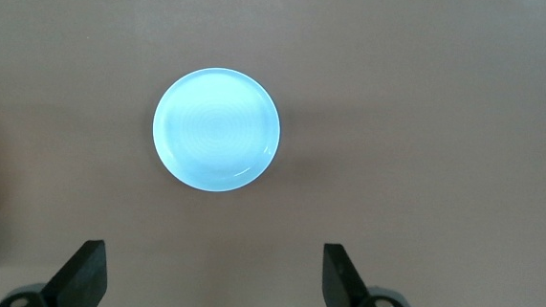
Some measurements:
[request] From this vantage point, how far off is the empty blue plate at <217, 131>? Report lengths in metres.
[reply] Around 0.554 metres.
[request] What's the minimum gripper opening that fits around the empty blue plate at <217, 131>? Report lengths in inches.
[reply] Roughly 7.3 inches.
